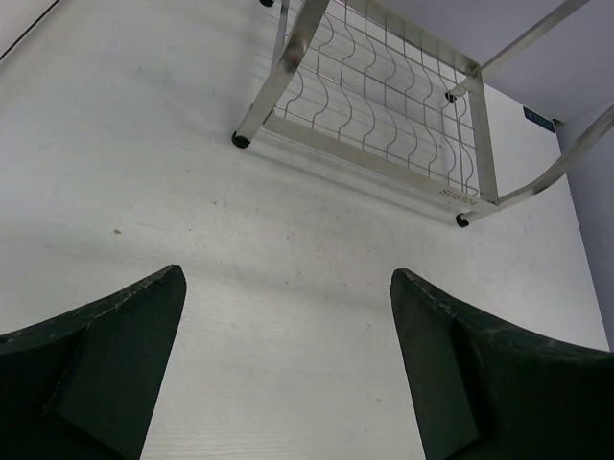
> Estimate the distance from the camera to the spot at pixel (x=21, y=250). A rough figure will do. Don't use digits.
thirteen inches
> I need to know if the spot at pixel (x=234, y=38) is closer than 14 inches to the camera. (Y/N)
N
> Is the gap between the camera and the spot at pixel (x=433, y=280) smaller than 10 inches? (Y/N)
N
> How much further from the camera does the spot at pixel (x=400, y=391) appear to be than the spot at pixel (x=243, y=413)? A rough figure will do. Don't use digits.
three inches
> Who's closer to the camera, the spot at pixel (x=418, y=77) or the spot at pixel (x=491, y=322)?
the spot at pixel (x=491, y=322)
